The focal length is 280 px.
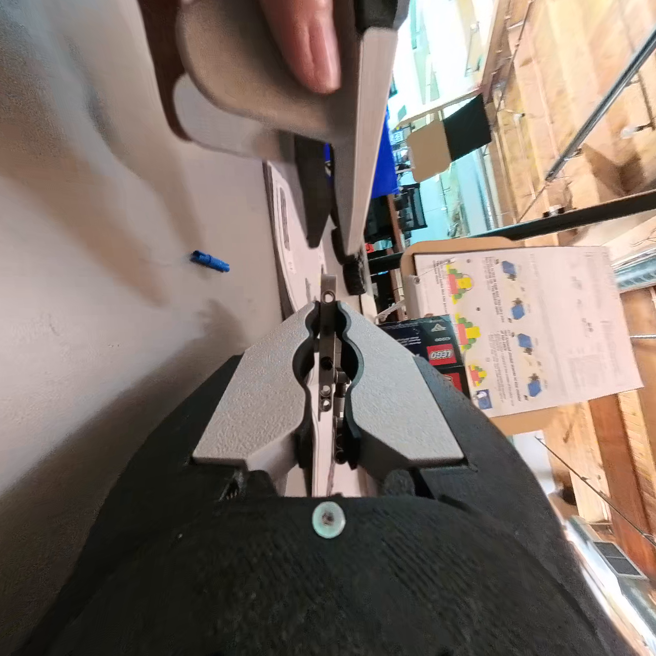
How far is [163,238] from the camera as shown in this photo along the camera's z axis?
124 mm

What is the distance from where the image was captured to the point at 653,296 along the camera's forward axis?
3220 millimetres

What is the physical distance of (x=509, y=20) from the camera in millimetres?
4849

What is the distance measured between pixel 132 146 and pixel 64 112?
2.4 cm

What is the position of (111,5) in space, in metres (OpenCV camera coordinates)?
(-0.094, -0.140, 0.119)

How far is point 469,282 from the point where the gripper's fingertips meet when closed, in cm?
41.3

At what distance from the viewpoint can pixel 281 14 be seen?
6.8 cm

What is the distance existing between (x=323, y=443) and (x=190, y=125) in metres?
0.217

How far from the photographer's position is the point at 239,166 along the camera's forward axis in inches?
7.71

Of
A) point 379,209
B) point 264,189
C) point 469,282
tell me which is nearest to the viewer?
point 264,189

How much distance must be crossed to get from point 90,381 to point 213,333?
0.060 m

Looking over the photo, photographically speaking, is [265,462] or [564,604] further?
[265,462]

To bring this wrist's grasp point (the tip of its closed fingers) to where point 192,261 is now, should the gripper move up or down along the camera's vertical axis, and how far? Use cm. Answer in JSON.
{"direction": "up", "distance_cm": 1.9}

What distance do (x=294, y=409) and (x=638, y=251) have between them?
4.106 metres

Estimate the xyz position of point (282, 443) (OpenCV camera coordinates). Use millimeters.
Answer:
(-11, 29, 68)

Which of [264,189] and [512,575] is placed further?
[264,189]

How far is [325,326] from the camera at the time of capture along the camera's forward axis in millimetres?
134

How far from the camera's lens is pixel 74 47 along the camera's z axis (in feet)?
0.332

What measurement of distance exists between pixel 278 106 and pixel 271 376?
7.9cm

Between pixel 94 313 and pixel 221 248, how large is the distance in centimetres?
8.2

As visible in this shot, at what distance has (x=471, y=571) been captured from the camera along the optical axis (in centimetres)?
4.4

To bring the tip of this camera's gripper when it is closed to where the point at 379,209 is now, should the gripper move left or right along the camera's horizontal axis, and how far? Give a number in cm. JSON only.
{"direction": "right", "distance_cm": 34.2}

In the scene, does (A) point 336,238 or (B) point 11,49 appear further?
(A) point 336,238

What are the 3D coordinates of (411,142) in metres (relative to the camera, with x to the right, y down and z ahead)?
(0.552, -1.221, 1.813)

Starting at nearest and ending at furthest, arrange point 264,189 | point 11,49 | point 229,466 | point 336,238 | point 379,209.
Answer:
1. point 229,466
2. point 11,49
3. point 264,189
4. point 336,238
5. point 379,209

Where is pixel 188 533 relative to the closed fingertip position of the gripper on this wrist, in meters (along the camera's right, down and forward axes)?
(-0.024, 0.050, -0.105)

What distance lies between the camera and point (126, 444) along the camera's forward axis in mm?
95
